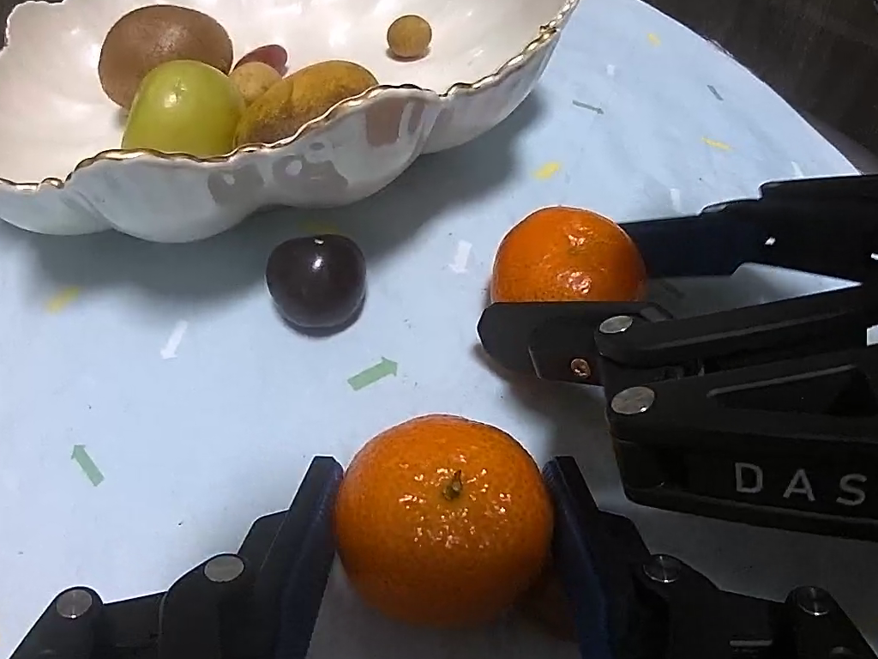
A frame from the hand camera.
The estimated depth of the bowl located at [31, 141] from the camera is 17 cm.
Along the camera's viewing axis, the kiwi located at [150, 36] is 17 cm out.
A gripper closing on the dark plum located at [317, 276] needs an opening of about 3 cm.
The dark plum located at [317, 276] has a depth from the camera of 14 cm.
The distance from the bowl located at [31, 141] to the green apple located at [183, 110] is 10 cm.
